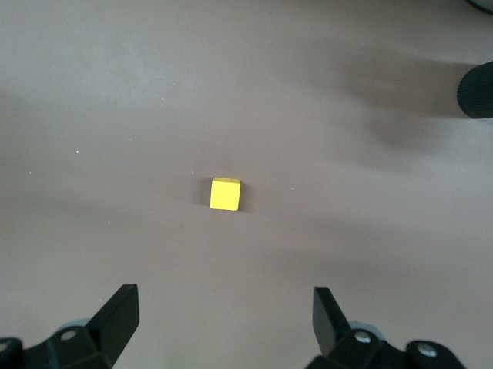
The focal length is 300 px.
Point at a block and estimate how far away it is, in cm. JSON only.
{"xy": [224, 193], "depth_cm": 52.3}
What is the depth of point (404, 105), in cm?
54.7
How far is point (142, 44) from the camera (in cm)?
52.7
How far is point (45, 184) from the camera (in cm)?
57.1
